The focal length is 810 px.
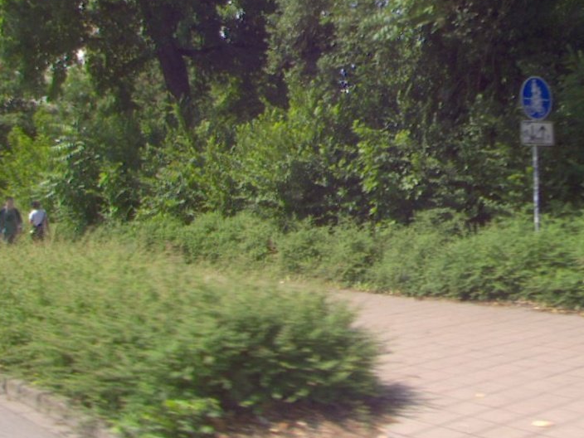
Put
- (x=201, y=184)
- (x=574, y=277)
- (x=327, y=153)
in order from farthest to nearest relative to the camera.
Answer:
(x=201, y=184), (x=327, y=153), (x=574, y=277)

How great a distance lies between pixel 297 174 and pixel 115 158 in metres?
8.43

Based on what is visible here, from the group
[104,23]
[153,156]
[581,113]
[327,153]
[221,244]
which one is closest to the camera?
[581,113]

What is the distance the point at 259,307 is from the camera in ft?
19.1

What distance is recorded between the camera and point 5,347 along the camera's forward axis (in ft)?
24.4

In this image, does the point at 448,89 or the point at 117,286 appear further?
the point at 448,89

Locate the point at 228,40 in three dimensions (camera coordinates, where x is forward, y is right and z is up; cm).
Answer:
(2743, -205, 574)

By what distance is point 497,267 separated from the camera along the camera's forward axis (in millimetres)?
11166

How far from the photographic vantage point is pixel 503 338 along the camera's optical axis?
8416mm

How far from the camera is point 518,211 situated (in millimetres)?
12570

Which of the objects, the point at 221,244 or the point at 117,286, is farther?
the point at 221,244

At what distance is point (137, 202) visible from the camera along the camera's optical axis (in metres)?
22.5

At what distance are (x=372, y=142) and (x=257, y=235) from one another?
3.14 m

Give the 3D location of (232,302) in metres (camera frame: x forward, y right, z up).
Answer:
(5.75, -0.39, -0.56)

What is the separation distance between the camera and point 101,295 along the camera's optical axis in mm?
6571

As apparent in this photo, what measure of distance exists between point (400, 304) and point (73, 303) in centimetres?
555

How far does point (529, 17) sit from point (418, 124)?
3.47 meters

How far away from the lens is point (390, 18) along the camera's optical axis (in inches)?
453

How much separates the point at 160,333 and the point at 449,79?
39.1 feet

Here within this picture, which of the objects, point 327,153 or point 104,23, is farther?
point 104,23

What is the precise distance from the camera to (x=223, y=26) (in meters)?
28.1

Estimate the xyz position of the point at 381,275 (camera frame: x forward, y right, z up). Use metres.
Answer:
(12.95, 1.45, -0.87)

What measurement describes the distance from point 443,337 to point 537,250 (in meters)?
2.74
